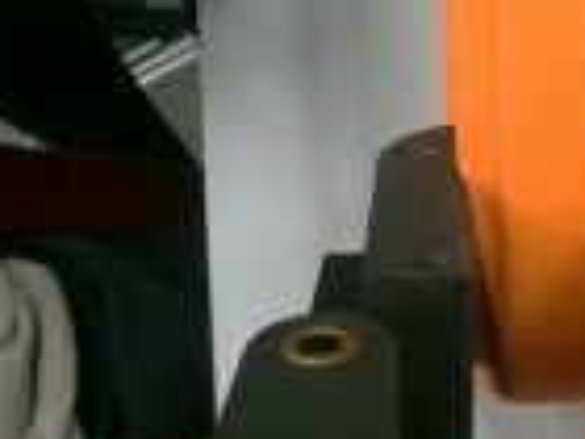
Operator: What depth would a depth sensor at the camera report for pixel (73, 160)?
Robot: 45.8 cm.
Operator: What depth would a depth sensor at the camera report for pixel (319, 6)?
Robot: 34.6 cm.
Operator: What depth would a depth sensor at the camera report for pixel (353, 144)?
Robot: 30.7 cm.
Operator: What depth would a depth sensor at the camera report for pixel (31, 119)?
Robot: 49.2 cm.
